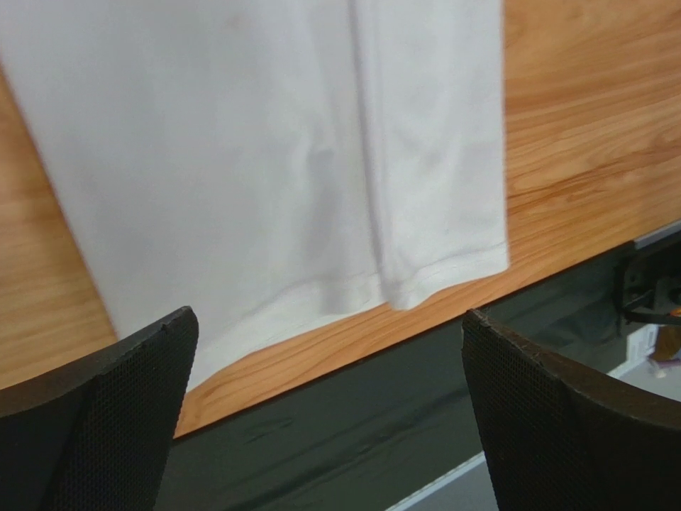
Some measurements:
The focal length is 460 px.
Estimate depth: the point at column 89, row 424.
81 millimeters
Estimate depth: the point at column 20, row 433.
63 millimeters
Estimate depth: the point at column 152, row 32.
175 millimeters
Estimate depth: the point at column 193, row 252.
205 millimeters
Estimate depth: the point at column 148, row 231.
193 millimeters
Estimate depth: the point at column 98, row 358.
98 millimeters
